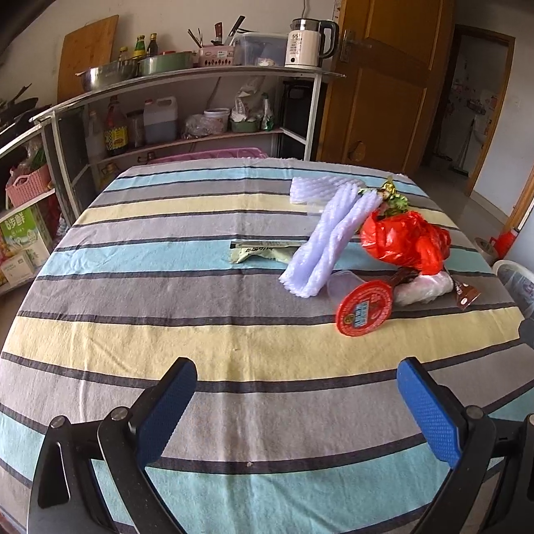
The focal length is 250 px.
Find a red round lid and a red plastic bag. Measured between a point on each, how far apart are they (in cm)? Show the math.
Red round lid: at (362, 312), depth ≈ 17.1 cm
Red plastic bag: at (403, 240), depth ≈ 17.9 cm
Offset across the image ≈ 6.4 cm
Depth offset = 17.9 - 17.1 = 0.8 cm
Straight-line distance = √(offset across the image² + depth offset²) = √(6.4² + 0.8²) = 6.4 cm
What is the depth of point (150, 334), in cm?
16.1
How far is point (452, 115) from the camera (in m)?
2.209
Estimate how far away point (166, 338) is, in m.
0.161
